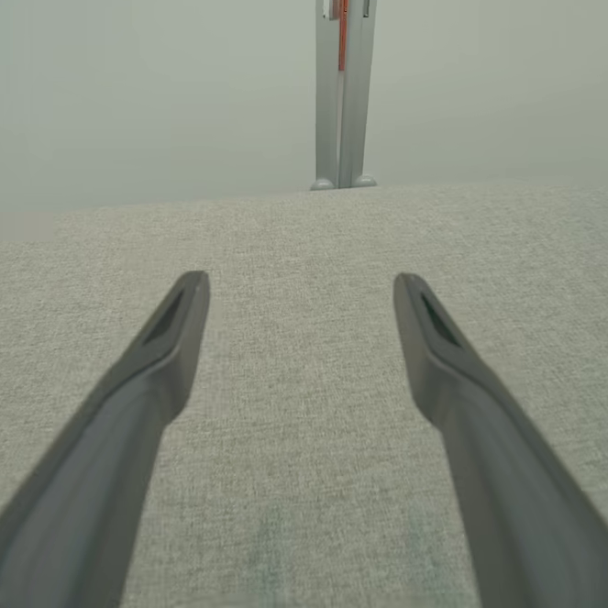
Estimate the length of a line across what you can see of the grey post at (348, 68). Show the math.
Physical size ≈ 7.8 cm
Edges: (315, 68), (370, 69)
Size in the image = √((370 - 315)² + (69 - 68)²) = 55 px
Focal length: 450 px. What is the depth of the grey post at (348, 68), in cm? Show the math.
Depth = focal length · physical size / size in the image = 450 · 7.8 / 55 = 63.8 cm
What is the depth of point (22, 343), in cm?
22.9
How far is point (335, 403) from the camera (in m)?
0.190
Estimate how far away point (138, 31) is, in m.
0.558
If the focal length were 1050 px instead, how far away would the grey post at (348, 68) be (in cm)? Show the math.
Depth = focal length · physical size / size in the image = 1050 · 7.8 / 55 = 148.9 cm
